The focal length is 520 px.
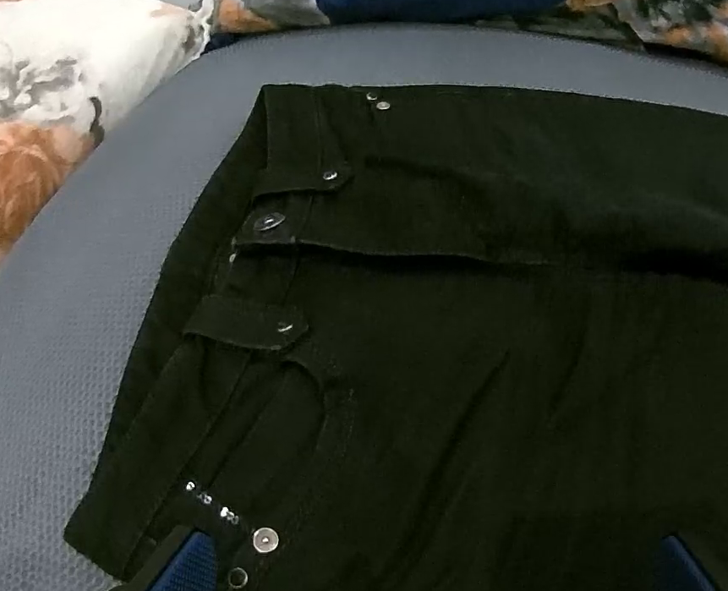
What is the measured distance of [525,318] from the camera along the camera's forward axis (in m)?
0.21

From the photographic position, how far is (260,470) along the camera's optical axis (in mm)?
185

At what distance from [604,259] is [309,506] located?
172mm

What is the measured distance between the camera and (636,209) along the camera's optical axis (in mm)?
239

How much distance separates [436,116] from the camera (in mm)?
336

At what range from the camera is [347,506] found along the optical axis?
17.0 centimetres

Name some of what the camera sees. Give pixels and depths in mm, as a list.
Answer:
- silver rivet (264, 539): 167 mm
- black pants (516, 382): 192 mm

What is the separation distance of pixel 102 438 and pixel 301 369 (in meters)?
0.10

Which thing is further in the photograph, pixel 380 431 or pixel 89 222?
pixel 89 222

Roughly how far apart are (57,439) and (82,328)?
65 millimetres

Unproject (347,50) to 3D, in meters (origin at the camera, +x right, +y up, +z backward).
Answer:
(-0.021, 0.235, -0.461)

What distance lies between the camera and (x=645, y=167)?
10.96 inches

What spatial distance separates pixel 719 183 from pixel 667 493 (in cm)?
21.3

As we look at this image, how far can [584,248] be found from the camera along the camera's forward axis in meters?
0.23

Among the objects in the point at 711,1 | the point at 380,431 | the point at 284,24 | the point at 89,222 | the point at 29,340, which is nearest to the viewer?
the point at 380,431

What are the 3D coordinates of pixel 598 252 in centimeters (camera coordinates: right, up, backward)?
(11.1, 2.3, -23.2)

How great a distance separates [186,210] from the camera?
302 mm

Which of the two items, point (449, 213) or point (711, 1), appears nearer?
point (449, 213)
